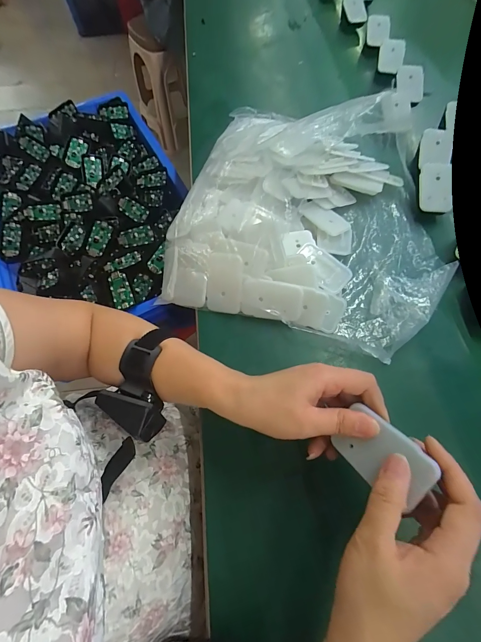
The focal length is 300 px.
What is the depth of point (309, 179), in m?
0.35
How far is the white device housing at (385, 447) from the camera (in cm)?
21.4
